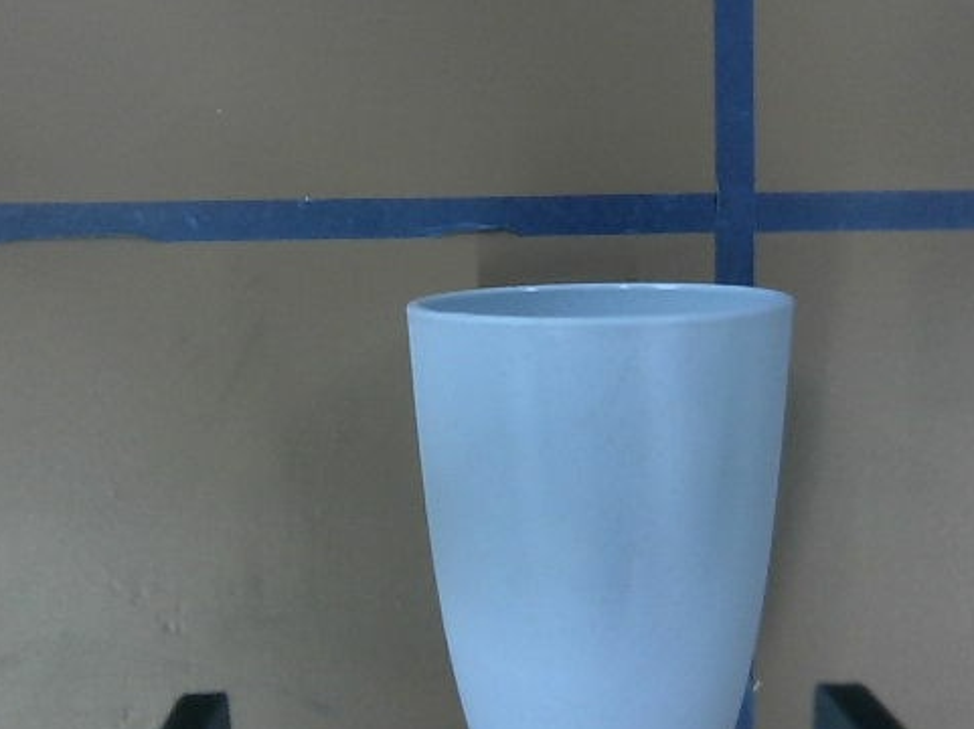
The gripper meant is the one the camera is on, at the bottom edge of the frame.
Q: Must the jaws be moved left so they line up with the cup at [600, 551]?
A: No.
